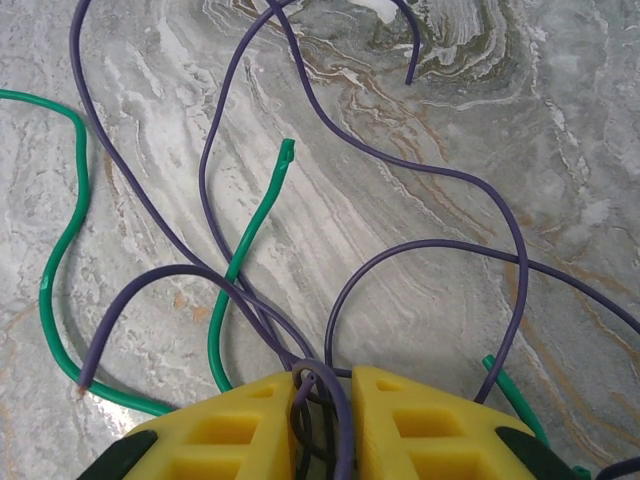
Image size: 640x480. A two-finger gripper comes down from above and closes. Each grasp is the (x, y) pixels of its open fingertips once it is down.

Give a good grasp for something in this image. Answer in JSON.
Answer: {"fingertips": [[341, 191], [388, 128]]}

